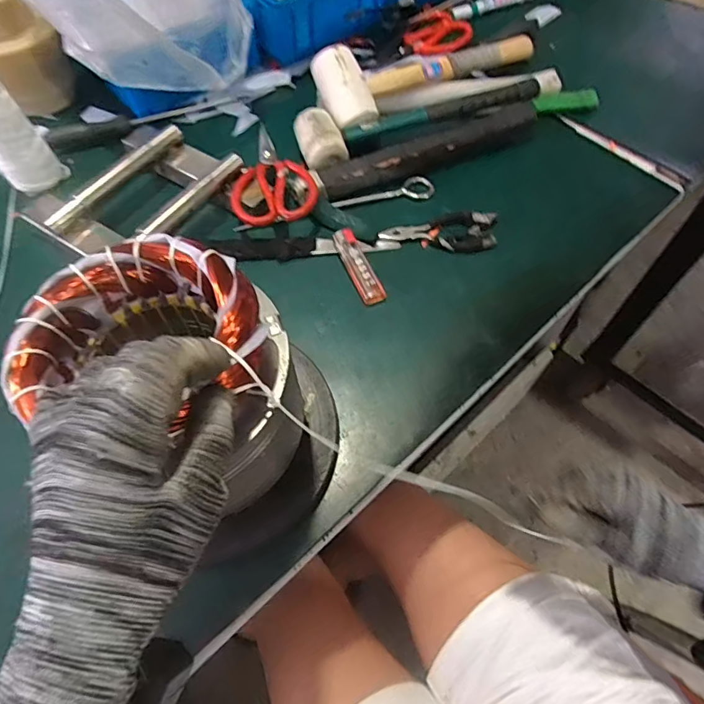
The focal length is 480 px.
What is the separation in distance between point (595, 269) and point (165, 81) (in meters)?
0.51

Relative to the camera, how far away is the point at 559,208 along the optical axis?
1.705 ft

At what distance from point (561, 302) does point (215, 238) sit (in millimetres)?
354

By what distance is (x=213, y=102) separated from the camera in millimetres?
624

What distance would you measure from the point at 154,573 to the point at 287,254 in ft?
1.16

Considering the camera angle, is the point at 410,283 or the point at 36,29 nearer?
the point at 410,283

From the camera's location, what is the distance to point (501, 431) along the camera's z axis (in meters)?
1.15

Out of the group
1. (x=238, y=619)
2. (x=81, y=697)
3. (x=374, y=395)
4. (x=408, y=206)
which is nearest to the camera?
(x=81, y=697)

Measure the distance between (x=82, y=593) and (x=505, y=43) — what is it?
0.71 m

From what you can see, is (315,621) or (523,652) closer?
(523,652)

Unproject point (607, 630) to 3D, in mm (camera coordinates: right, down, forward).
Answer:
(249, 271, 467)

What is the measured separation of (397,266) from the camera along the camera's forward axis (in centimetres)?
48.2

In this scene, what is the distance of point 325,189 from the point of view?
0.51 meters

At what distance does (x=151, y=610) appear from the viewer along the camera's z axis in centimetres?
18.1

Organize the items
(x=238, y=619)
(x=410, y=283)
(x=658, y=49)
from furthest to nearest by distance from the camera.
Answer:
(x=658, y=49) > (x=410, y=283) > (x=238, y=619)

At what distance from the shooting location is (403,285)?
472 millimetres

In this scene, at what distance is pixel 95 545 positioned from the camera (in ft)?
0.57

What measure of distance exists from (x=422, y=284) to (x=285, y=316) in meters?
0.14

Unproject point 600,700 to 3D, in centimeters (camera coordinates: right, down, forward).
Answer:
(21.1, 29.7, 40.9)

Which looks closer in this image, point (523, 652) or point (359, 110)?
point (523, 652)

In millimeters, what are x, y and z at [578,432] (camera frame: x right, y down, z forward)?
(533, 189, 1127)

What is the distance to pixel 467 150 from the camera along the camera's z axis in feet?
1.75
